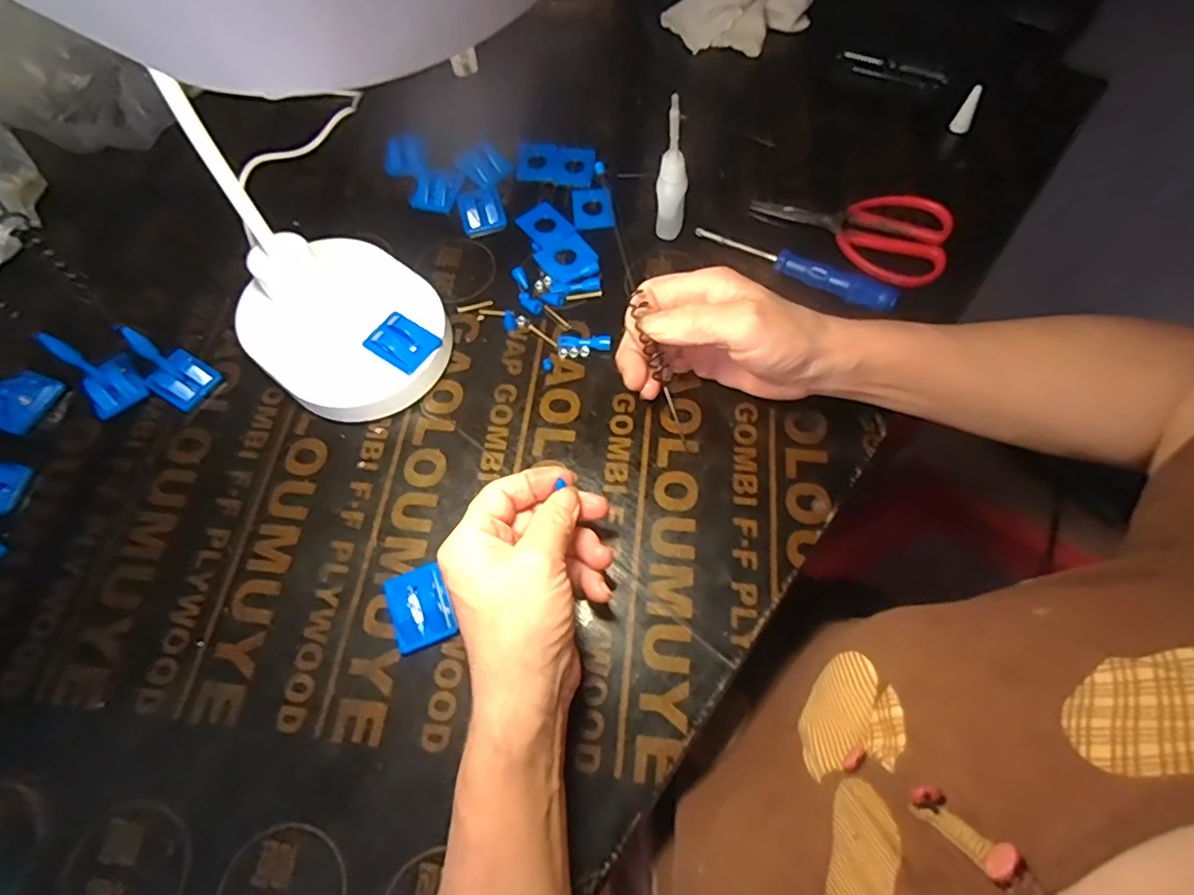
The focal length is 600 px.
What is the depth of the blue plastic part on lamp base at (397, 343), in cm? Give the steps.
Edge pixels: (378, 326), (427, 359)
Real size ≈ 3.9 cm
Size in the image = √((427 − 378)² + (359 − 326)²) = 59 px
Distance = focal length × real size ÷ size in the image = 600 × 3.9 ÷ 59 = 39.7 cm
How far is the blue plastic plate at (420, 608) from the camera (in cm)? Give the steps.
Edge pixels: (407, 572), (431, 646)
Real size ≈ 4.5 cm
Size in the image = √((431 − 407)² + (646 − 572)²) = 78 px
Distance = focal length × real size ÷ size in the image = 600 × 4.5 ÷ 78 = 34.6 cm
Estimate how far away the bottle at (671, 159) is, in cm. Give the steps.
Edge pixels: (673, 92), (672, 241)
Real size ≈ 10.4 cm
Size in the image = √((673 − 672)² + (241 − 92)²) = 149 px
Distance = focal length × real size ÷ size in the image = 600 × 10.4 ÷ 149 = 41.9 cm
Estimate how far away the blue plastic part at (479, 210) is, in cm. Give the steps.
Edge pixels: (475, 188), (487, 235)
Real size ≈ 3.9 cm
Size in the image = √((487 − 475)² + (235 − 188)²) = 49 px
Distance = focal length × real size ÷ size in the image = 600 × 3.9 ÷ 49 = 47.8 cm
